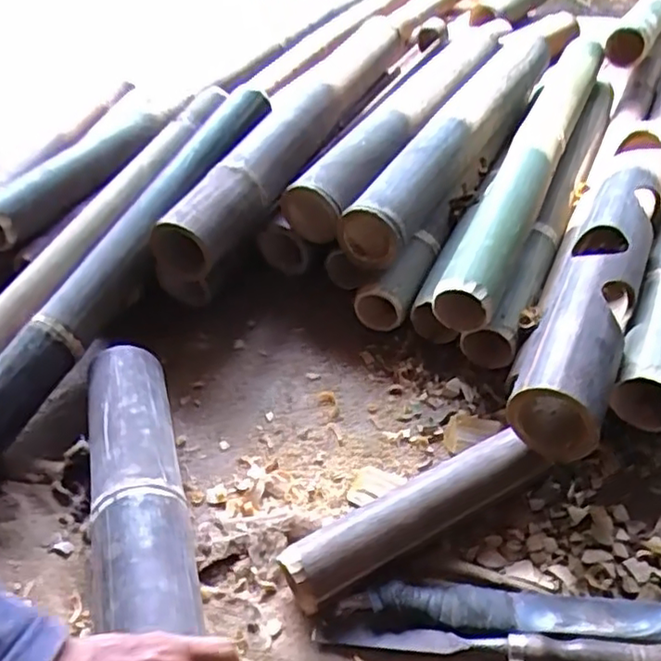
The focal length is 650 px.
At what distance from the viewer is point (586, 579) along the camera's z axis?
1.631 ft

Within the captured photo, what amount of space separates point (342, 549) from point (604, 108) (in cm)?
77.7

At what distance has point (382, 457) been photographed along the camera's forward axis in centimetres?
60.3

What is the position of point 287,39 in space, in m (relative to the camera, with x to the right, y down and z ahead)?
(-0.075, -0.513, 1.147)

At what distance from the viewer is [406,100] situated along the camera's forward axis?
846 millimetres

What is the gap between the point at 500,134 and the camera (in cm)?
87.7

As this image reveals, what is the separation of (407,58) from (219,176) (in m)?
0.467

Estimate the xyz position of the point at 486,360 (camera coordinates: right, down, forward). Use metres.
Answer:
(0.158, 0.030, 0.657)

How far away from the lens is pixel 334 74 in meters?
1.032

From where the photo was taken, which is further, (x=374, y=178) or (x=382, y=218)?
(x=374, y=178)

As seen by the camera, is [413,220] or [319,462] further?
[413,220]

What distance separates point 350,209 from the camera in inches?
27.33

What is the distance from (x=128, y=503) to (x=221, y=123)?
48.5cm

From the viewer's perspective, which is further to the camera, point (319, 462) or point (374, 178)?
point (374, 178)

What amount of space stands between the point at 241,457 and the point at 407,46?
736 millimetres

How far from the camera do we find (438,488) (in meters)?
0.516

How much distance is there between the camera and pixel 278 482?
588 mm

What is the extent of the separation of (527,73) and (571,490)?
0.599 metres

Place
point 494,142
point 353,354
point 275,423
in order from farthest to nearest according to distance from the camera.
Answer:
1. point 494,142
2. point 353,354
3. point 275,423

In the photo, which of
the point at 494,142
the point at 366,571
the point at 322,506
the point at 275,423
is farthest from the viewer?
the point at 494,142

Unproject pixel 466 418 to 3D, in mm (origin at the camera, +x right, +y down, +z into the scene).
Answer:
(131, 84, 621)

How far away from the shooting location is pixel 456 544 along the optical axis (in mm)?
517

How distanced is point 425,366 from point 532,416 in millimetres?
150
